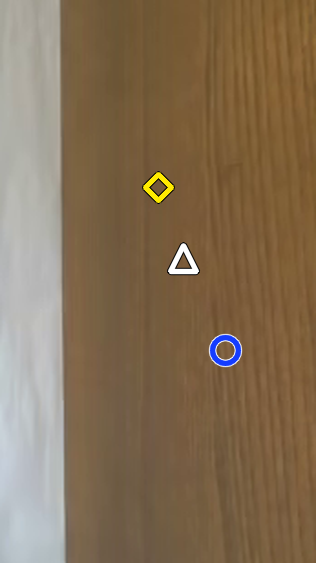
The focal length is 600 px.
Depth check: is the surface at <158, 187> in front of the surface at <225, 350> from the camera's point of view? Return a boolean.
false
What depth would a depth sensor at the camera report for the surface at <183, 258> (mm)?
449 mm
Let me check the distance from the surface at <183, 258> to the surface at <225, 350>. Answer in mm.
84 mm
